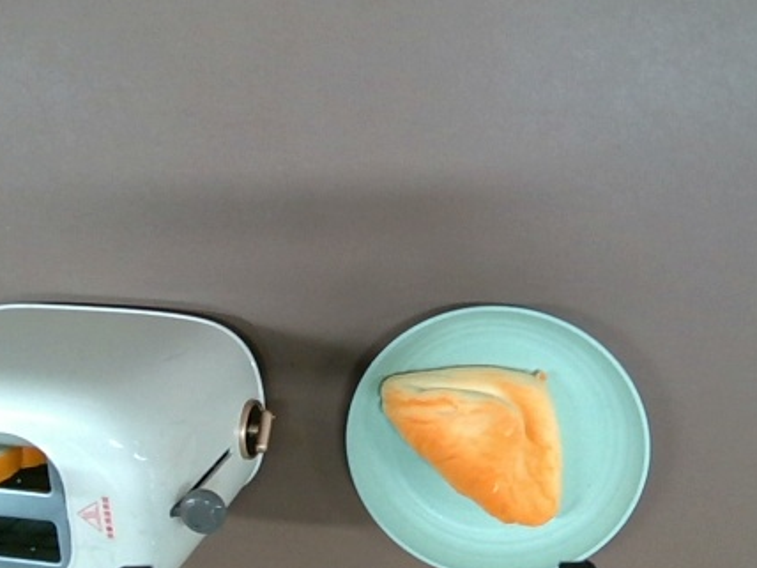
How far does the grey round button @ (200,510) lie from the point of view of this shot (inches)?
13.8 in

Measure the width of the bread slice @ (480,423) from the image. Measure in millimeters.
95 mm

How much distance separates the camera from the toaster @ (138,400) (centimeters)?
35.5 cm

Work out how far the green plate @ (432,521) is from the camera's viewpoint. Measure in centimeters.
49.1 cm

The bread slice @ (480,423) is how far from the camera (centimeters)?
42.5 cm

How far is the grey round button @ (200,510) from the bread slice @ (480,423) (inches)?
6.8 in

